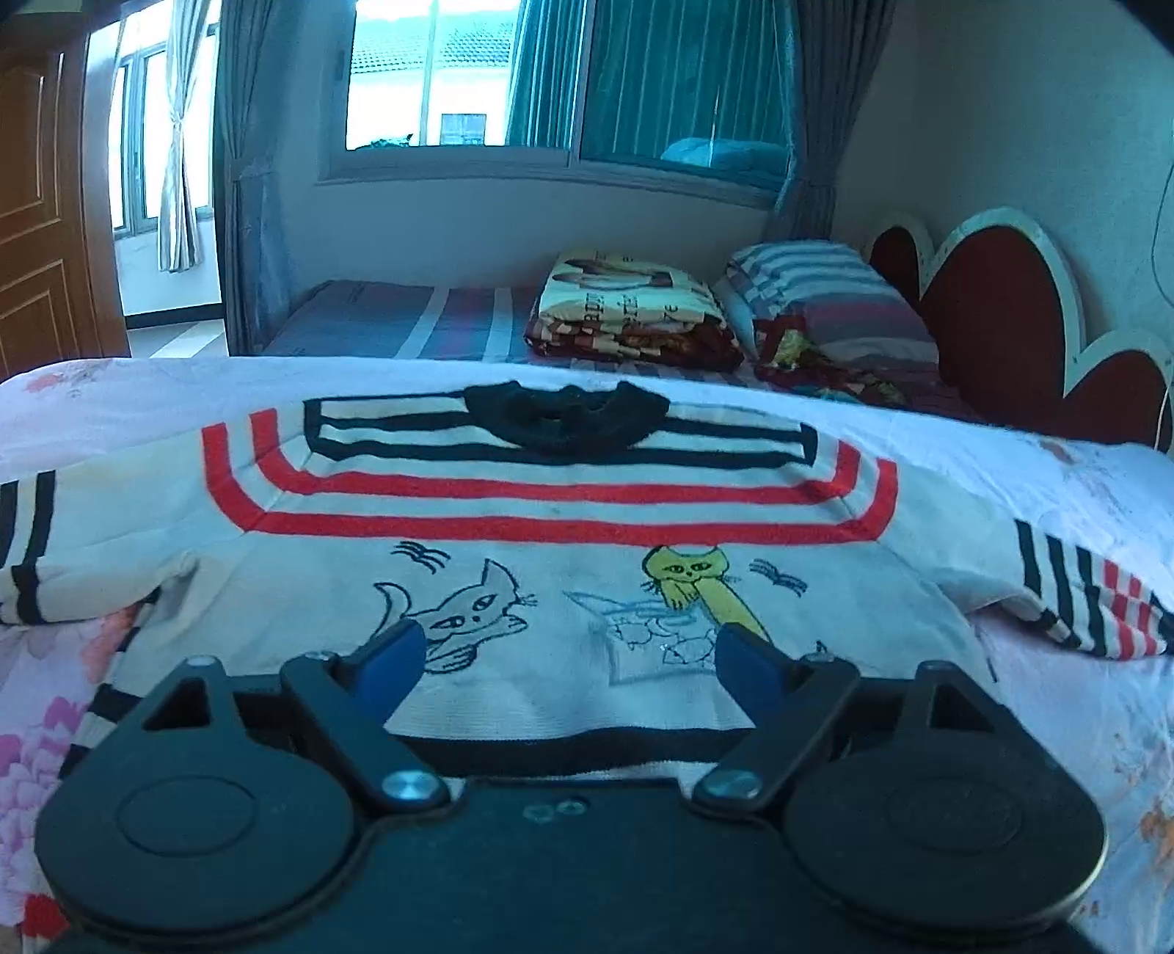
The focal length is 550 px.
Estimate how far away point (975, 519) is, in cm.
34.2
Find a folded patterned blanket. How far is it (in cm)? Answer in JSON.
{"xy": [632, 309], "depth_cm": 118.8}
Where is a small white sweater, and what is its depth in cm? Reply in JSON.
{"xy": [558, 558], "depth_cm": 27.8}
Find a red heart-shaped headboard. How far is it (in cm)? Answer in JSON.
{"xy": [1013, 309], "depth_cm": 105.2}
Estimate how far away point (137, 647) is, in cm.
18.2
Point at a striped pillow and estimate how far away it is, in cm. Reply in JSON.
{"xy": [822, 294], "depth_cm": 124.0}
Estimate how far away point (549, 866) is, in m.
0.049
